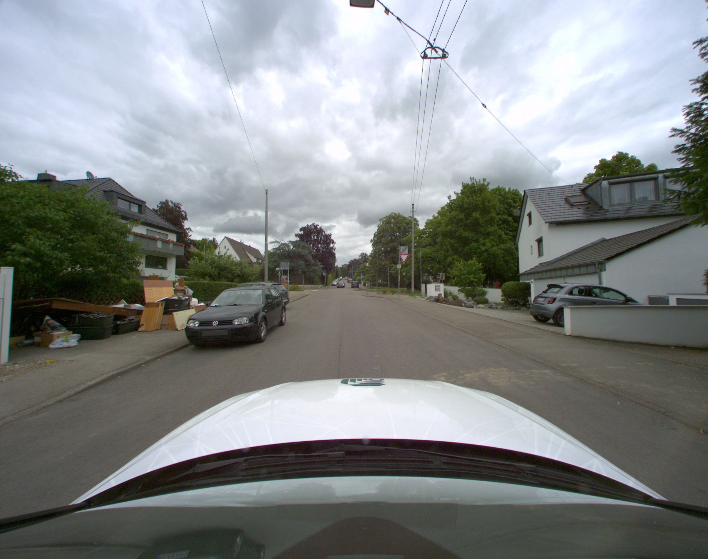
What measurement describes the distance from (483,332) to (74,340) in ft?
33.1

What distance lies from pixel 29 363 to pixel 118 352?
120cm

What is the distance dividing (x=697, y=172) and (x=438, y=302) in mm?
14946

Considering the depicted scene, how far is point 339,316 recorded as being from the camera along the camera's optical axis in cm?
1118

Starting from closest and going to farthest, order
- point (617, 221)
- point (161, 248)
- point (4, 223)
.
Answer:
1. point (4, 223)
2. point (617, 221)
3. point (161, 248)

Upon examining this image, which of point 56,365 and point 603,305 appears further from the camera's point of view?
point 603,305

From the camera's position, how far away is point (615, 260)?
10.6 metres

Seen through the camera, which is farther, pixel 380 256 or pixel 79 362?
pixel 380 256

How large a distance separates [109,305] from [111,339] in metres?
2.94

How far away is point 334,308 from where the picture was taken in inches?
574

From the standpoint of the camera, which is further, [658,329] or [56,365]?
[658,329]

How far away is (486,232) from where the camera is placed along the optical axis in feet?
97.6

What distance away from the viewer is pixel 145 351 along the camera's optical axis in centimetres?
581

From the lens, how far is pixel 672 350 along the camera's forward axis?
646cm

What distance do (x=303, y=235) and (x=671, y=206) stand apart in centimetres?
7183

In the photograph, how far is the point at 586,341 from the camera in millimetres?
6431

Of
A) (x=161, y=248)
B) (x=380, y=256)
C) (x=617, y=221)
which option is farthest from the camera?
(x=380, y=256)

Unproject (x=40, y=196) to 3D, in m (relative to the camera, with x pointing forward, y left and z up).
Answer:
(5.80, 6.97, 1.77)

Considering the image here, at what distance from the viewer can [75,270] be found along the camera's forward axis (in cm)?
705

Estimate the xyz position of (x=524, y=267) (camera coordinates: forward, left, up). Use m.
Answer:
(23.06, -14.39, 0.87)

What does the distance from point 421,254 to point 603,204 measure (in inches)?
1034

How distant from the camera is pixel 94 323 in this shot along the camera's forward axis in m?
6.62

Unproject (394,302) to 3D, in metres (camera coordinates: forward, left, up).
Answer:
(18.58, -2.52, -1.70)
